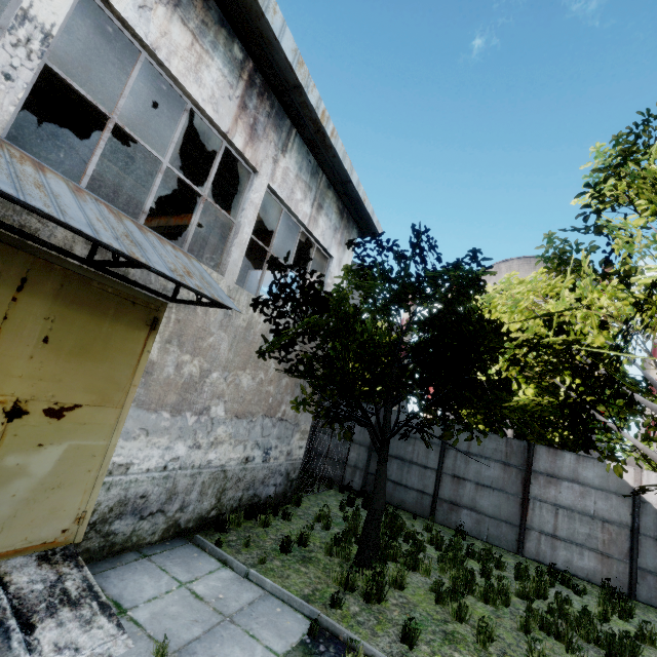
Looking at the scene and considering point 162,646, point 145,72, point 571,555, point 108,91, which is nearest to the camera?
point 162,646

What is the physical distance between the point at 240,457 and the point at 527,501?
998 centimetres

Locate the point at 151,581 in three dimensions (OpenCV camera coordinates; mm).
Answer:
(-2826, 4038, 5242)

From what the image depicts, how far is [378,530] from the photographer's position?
24.2ft

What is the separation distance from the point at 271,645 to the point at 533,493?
10.6m

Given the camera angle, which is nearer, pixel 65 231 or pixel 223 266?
pixel 65 231

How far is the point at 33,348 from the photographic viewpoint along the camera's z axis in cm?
432

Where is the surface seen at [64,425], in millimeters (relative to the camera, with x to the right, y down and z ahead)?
(-3803, 1396, 4727)

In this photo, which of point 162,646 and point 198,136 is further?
point 198,136

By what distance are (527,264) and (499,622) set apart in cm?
7947

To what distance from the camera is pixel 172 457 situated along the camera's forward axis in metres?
6.43

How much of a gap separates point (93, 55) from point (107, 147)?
408 centimetres

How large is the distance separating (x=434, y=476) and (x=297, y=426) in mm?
6365

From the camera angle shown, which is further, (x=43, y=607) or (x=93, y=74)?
(x=93, y=74)

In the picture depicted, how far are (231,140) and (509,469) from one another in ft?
43.9

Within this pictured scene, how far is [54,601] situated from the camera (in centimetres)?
411

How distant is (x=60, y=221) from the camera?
3217 mm

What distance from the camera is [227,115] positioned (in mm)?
6625

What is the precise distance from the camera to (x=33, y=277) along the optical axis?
424 centimetres

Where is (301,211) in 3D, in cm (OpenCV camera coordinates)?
(-76, -325, 917)

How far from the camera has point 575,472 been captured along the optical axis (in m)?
11.1

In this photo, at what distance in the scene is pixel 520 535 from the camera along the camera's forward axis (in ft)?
36.7

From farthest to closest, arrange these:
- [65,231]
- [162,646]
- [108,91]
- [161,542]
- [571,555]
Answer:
1. [571,555]
2. [108,91]
3. [161,542]
4. [65,231]
5. [162,646]
